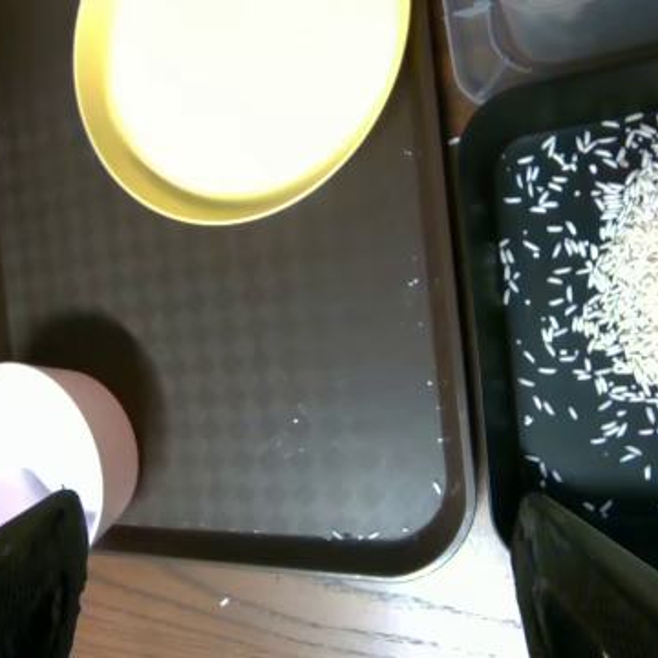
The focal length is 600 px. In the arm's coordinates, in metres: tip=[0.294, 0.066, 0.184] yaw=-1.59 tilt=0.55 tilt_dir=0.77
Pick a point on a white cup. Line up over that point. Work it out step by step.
White cup: pixel (39, 437)
Going straight down, the gripper lands at: (460, 386)
Error right in the picture ~ -0.253 m
Error up in the picture ~ -0.051 m
Picture right, in the arm's axes = (cos(yaw), sin(yaw)) = (cos(-1.59), sin(-1.59)) = (-0.019, -1.000)
Picture up, in the arm's axes = (-sin(yaw), cos(yaw)) = (1.000, -0.019)
Move = error right * picture right + error up * picture up = -0.253 * (-0.019, -1.000) + (-0.051) * (1.000, -0.019) = (-0.046, 0.254) m
Target = tip + move = (0.294, 0.066) + (-0.046, 0.254) = (0.248, 0.320) m
Length of the move = sqrt((-0.046)**2 + 0.254**2) = 0.258 m
Lined up before the move (within 0.02 m)? 0.258 >= 0.02, so no
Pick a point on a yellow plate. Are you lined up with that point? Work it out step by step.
Yellow plate: pixel (234, 88)
Going straight down, the gripper lands at: (460, 386)
Error right in the picture ~ -0.116 m
Error up in the picture ~ 0.145 m
Picture right, in the arm's axes = (cos(yaw), sin(yaw)) = (cos(-1.59), sin(-1.59)) = (-0.019, -1.000)
Picture up, in the arm's axes = (-sin(yaw), cos(yaw)) = (1.000, -0.019)
Move = error right * picture right + error up * picture up = -0.116 * (-0.019, -1.000) + 0.145 * (1.000, -0.019) = (0.147, 0.113) m
Target = tip + move = (0.294, 0.066) + (0.147, 0.113) = (0.441, 0.179) m
Length of the move = sqrt(0.147**2 + 0.113**2) = 0.185 m
Lined up (within 0.02 m)? 0.185 >= 0.02, so no
